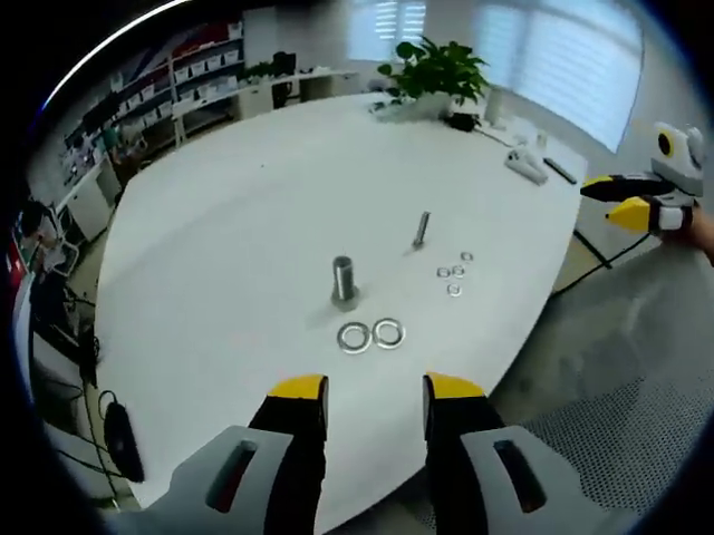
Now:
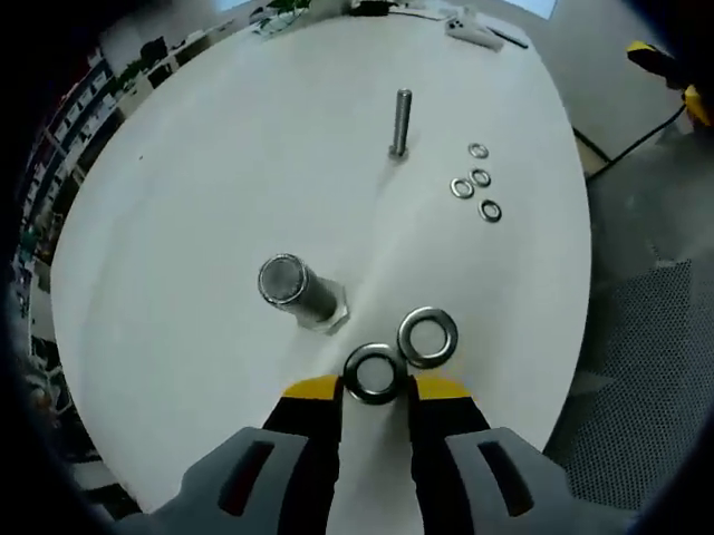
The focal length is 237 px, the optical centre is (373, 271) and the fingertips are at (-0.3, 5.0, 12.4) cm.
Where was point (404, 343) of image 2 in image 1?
[376, 330]
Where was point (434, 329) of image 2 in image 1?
[394, 331]
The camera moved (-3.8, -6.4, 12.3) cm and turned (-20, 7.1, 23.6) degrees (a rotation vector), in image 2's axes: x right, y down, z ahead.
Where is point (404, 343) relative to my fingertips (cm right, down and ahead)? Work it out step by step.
Same point in image 1: (376, 330)
Lens distortion: small
With the camera's turn undone = (376, 330) rotated by (20, -7.1, -23.6) degrees = (354, 248)
Parallax in y = 248 - 343 = -95 px
Pixels from centre = 248 - 271 = -23 px
Depth = (focal length * move down - pixels from centre * move ahead) / parallax = (237 * (-6.4) - (-23) * 12.3) / (-95) = (-1516.8 - (-282.9)) / (-95) = -1233.9 / (-95) = 13.0 cm
Right of the camera = (x - centre x) * depth / focal length = (404 - 373) * 13.0 / 237 = 1.7 cm
Down from the camera = (y - centre y) * depth / focal length = (343 - 271) * 13.0 / 237 = 3.9 cm
From the fingertips = (right, down, depth) - fingertips = (1.7, 3.9, 13.0) - (-0.3, 5.0, 12.4) = (2.0, -1.1, 0.6) cm
Between the fingers? maybe
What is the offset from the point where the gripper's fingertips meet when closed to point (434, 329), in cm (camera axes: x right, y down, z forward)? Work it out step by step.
Same point in image 1: (394, 331)
Lens distortion: small
With the camera's turn undone = (394, 331) rotated by (20, -7.1, -23.6) degrees = (370, 242)
Parallax in y = 242 - 329 = -87 px
Pixels from centre = 242 - 271 = -29 px
Depth = (focal length * move down - pixels from centre * move ahead) / parallax = (237 * (-6.4) - (-29) * 12.3) / (-87) = (-1516.8 - (-356.7)) / (-87) = -1160.1 / (-87) = 13.3 cm
Right of the camera ≈ 3.6 cm
Down from the camera ≈ 3.4 cm
From the fingertips = (right, down, depth) - fingertips = (3.6, 3.4, 13.3) - (-0.3, 5.0, 12.4) = (3.9, -1.6, 0.9) cm
Between the fingers? maybe
